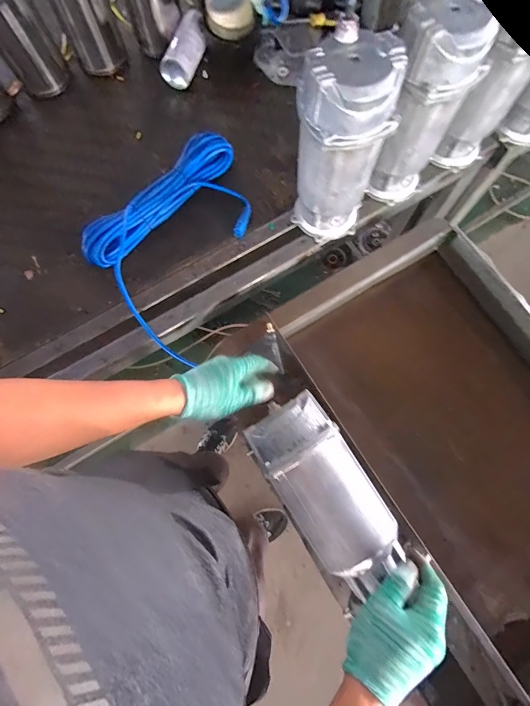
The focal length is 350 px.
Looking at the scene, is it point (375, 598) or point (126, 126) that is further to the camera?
point (126, 126)

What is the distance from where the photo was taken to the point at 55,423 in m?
0.364

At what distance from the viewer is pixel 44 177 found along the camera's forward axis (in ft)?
2.480

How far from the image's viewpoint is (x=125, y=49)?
834mm

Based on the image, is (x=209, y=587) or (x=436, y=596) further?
(x=436, y=596)

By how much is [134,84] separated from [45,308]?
58.5cm

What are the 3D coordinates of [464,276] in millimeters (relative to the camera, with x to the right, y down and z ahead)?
(442, -169, 770)

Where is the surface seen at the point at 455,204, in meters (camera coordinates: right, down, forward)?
(0.517, -0.403, 0.944)

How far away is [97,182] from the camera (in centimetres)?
76.0

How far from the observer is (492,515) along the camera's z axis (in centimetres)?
79.2

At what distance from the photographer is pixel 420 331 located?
961mm

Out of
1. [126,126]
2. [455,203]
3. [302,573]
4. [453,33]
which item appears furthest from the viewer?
[302,573]

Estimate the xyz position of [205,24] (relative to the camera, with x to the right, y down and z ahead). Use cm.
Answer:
(-13.3, -73.0, 77.1)

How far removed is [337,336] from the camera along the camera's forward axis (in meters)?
1.072

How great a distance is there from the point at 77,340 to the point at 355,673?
646 mm

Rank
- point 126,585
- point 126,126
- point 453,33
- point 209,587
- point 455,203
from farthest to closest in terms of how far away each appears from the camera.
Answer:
point 455,203 → point 126,126 → point 453,33 → point 209,587 → point 126,585

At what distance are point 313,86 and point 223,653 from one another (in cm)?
61.9

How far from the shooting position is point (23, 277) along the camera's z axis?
70.4 centimetres

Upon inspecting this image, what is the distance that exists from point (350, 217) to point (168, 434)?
1.071 meters

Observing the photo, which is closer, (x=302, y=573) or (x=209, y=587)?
(x=209, y=587)

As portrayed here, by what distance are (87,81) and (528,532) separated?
1433mm

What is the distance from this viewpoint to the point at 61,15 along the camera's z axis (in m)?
0.726

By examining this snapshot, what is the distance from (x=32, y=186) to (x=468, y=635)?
1.160 meters
